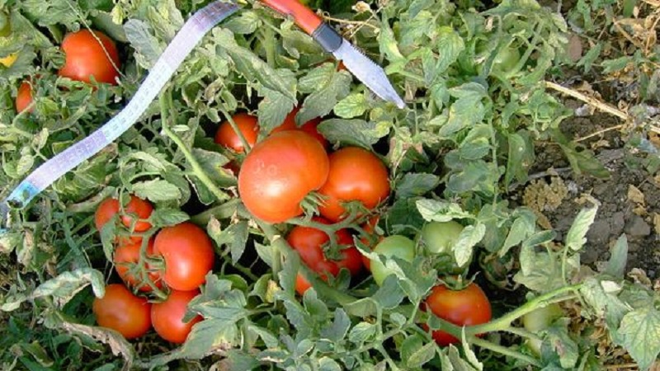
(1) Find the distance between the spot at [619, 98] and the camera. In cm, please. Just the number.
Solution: 124.2
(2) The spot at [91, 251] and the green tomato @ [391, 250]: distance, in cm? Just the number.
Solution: 30.5
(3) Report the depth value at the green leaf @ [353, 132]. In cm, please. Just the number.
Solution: 113.4
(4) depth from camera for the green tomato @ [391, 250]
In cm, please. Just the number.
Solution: 108.6
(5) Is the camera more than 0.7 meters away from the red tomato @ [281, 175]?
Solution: Yes.
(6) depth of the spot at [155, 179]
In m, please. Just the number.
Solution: 1.122
